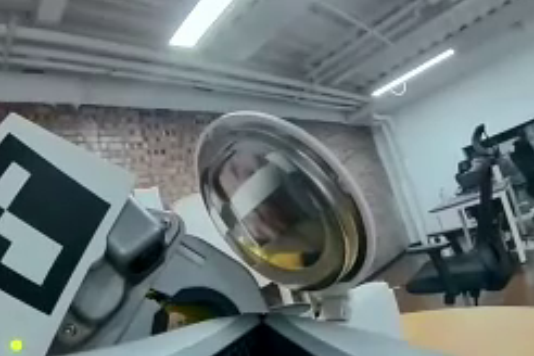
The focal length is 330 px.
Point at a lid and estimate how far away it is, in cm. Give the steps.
Pixel: (283, 192)
Endpoints: (220, 118), (344, 283)
Span in the image = √((344 - 220)² + (283 - 118)²) = 206 px
True span ≈ 12.0 cm
Distance = focal length × true span / span in the image = 330 × 12.0 / 206 = 19.2 cm
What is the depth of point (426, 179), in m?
4.884
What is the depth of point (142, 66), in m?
2.515
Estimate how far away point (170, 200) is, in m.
2.715
